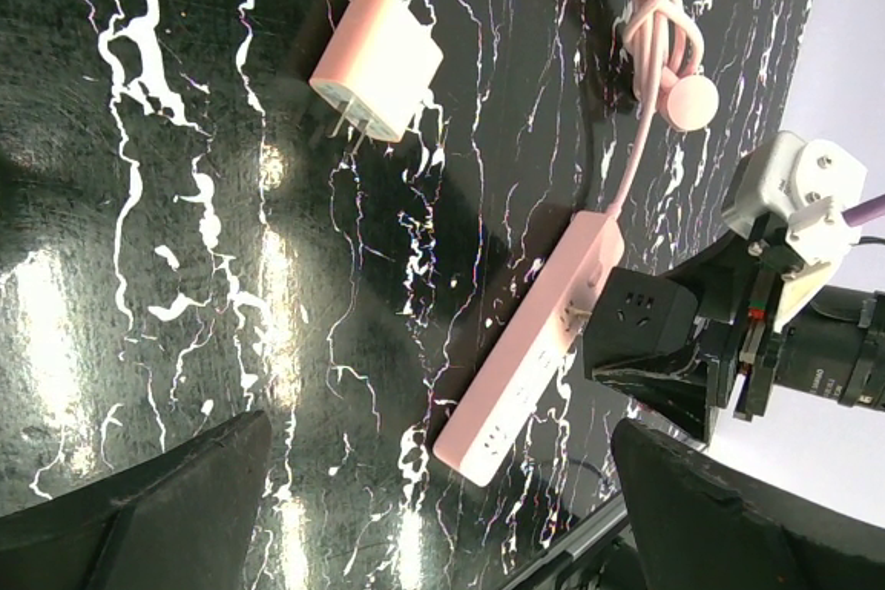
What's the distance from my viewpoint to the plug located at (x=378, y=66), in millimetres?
234 millimetres

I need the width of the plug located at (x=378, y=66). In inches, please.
1.7 inches

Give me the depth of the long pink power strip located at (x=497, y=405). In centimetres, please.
37.6 centimetres

